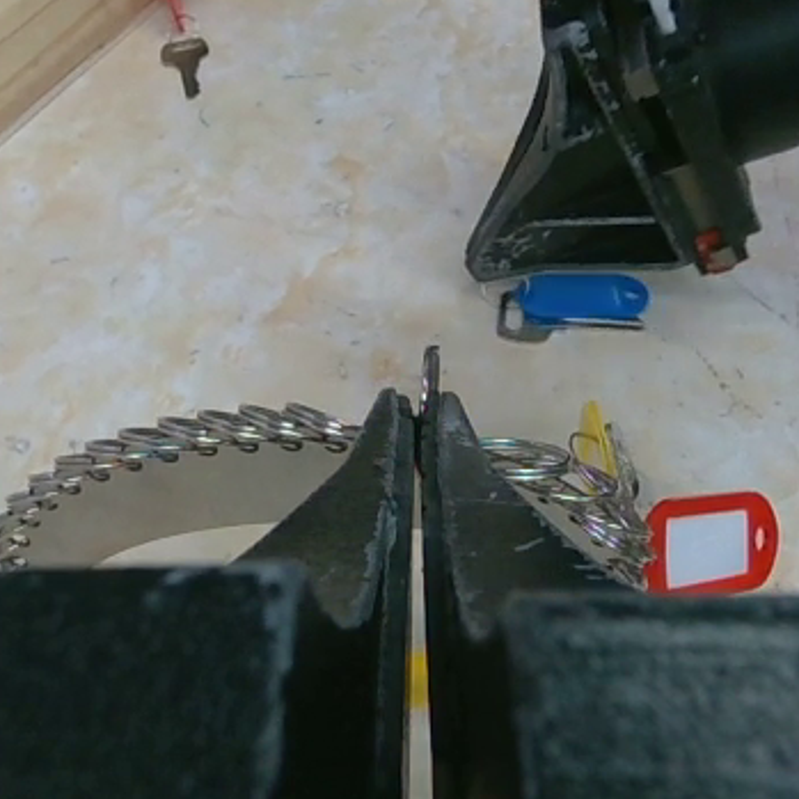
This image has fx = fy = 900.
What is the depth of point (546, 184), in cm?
28.3
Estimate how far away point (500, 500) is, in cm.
9.9
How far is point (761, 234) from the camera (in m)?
0.35
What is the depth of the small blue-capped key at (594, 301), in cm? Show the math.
Physical span ~ 5.4 cm
Edges: (500, 312), (648, 295)
Span in pixels = sqrt((648 - 500)**2 + (312 - 295)**2) = 149 px
Distance from the camera = focal length * physical span / span in pixels = 900 * 5.4 / 149 = 32.6 cm
